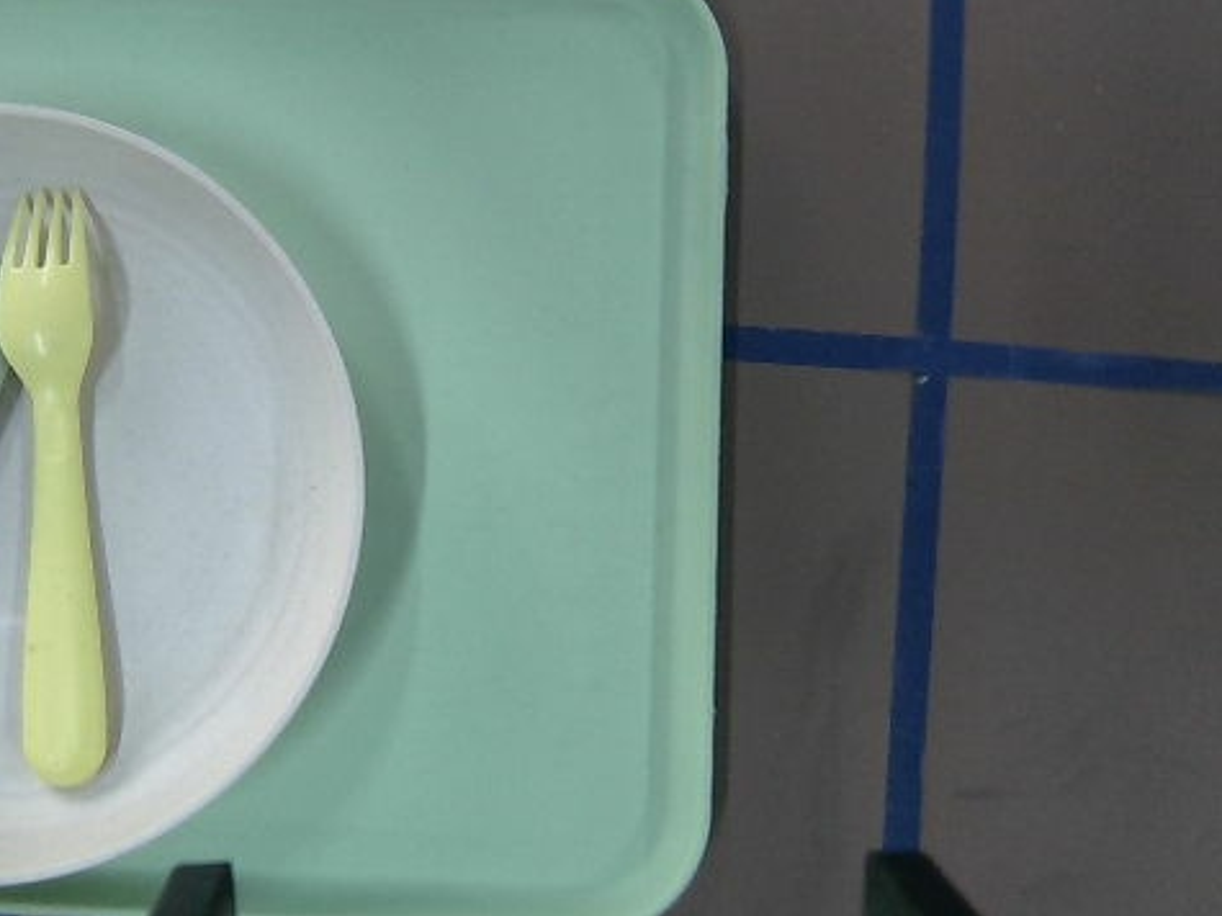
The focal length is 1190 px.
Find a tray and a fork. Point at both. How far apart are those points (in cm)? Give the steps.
Tray: at (528, 364), depth ≈ 33.1 cm
Fork: at (63, 544), depth ≈ 31.6 cm
Gap across the image ≈ 13.3 cm
Depth gap = 33.1 − 31.6 = 1.5 cm
Total distance = √(gap across the image² + depth gap²) = √(13.3² + 1.5²) = 13.4 cm
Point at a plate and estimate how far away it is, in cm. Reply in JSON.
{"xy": [232, 441], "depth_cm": 32.5}
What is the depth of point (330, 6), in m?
0.337
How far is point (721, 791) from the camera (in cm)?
32.3
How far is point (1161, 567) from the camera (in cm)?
32.7
